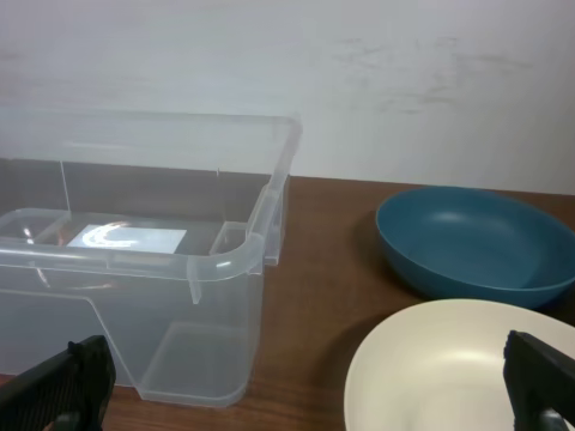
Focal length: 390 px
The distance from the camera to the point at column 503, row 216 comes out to 449 millimeters.
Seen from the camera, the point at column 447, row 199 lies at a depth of 475 millimeters.
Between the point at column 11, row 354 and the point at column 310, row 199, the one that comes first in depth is the point at column 11, row 354.
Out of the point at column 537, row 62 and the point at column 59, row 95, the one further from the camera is the point at column 59, row 95.
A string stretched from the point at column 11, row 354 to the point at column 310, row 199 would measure 379 millimeters.
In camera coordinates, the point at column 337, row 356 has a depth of 310 millimeters.
